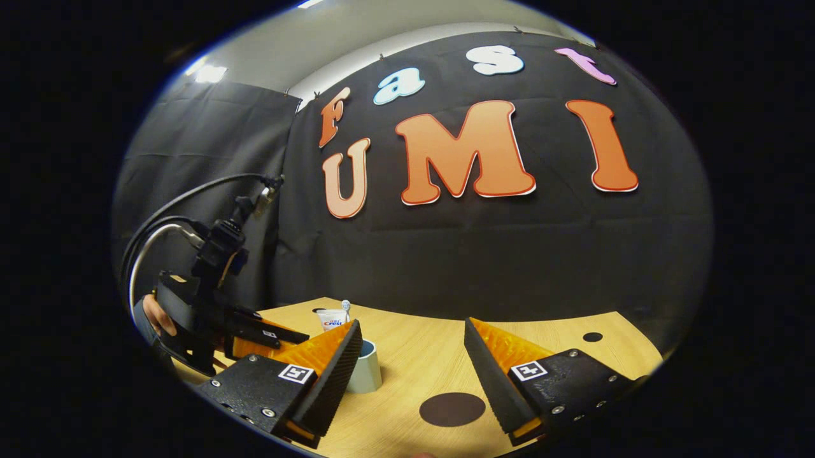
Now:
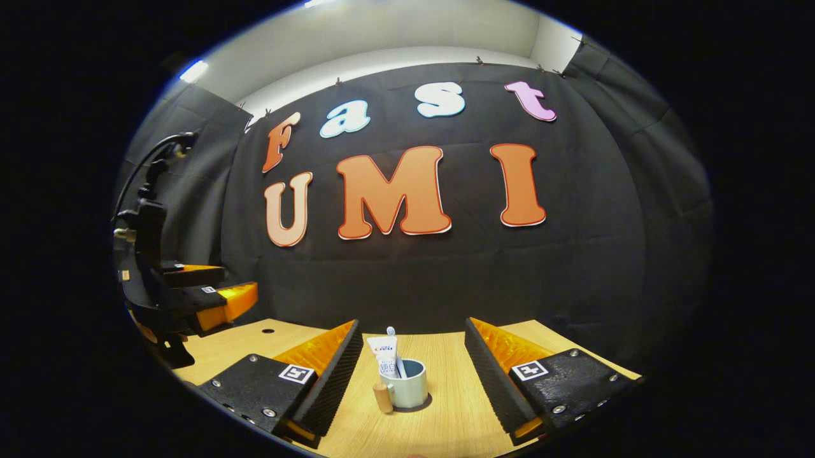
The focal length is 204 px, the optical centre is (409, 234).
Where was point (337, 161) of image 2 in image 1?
[395, 123]
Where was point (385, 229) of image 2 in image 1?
[456, 191]
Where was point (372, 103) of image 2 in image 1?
[423, 68]
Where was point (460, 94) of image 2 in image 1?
[514, 55]
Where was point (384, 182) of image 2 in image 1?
[451, 139]
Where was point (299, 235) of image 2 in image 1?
[359, 204]
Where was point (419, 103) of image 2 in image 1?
[474, 63]
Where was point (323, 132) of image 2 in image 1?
[377, 100]
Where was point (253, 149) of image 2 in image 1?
[307, 127]
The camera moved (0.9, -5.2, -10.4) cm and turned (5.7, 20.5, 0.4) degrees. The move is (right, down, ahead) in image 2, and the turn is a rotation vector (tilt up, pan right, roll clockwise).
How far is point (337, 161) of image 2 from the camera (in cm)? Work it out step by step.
Match in image 1: (395, 123)
Lens distortion: too large to triangulate
Estimated depth ≈ 69.2 cm
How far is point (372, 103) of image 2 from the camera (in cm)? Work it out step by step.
Match in image 1: (423, 68)
Lens distortion: too large to triangulate
Estimated depth ≈ 69.3 cm
